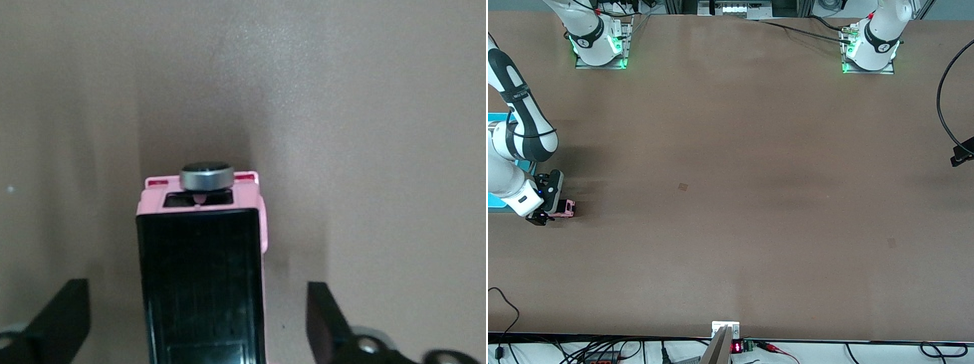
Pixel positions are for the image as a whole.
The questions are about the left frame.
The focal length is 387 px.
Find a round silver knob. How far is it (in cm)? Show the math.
Position in the image: (206, 175)
Endpoints: (180, 176), (233, 176)
Apparent span = 233 - 180 = 53 px
Real span ~ 1.9 cm
Depth = focal length * real span / apparent span = 387 * 1.9 / 53 = 13.9 cm
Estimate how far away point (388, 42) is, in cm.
17.6
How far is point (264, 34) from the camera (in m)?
0.17
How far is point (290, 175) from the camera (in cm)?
18.2
